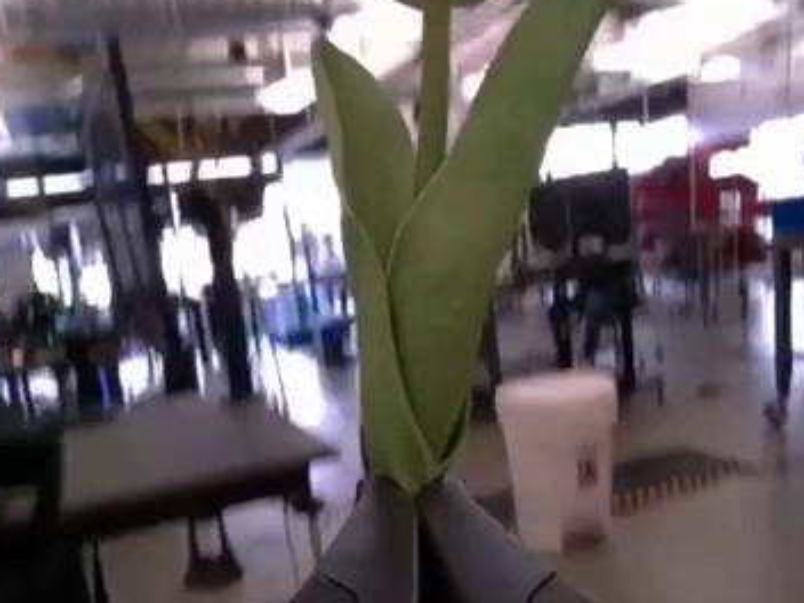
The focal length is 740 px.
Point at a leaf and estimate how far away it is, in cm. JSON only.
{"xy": [371, 147], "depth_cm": 10.7}
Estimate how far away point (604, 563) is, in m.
2.760
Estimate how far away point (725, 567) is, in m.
2.618
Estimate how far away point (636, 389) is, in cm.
496.4
